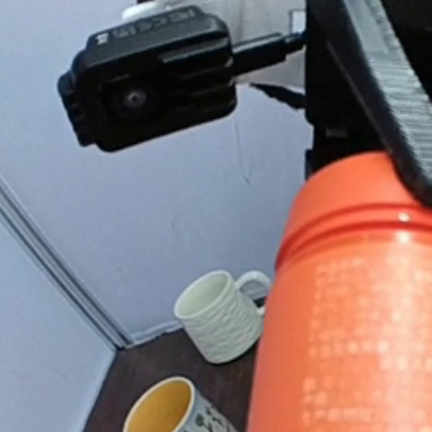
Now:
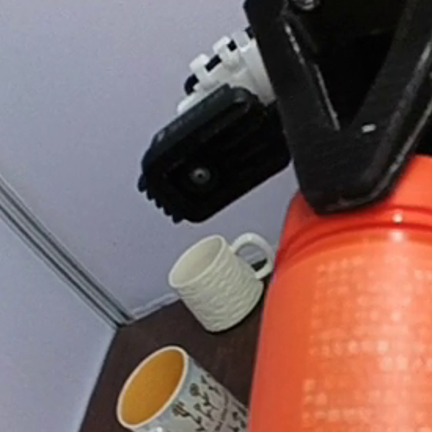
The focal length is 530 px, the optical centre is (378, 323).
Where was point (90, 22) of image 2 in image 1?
hidden
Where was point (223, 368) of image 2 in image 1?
[224, 399]
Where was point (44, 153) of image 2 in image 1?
[58, 175]
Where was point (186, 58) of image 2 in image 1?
hidden
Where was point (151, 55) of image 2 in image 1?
hidden
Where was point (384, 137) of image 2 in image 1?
moved
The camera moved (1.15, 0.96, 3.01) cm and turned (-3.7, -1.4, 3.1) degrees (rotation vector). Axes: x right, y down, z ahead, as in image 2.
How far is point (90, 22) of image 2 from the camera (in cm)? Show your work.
In image 1: hidden, so can't triangulate
Depth by eye: about 53.3 cm
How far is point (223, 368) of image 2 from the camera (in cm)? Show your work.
In image 1: (224, 399)
Lens distortion: too large to triangulate
Depth by eye: about 61.4 cm
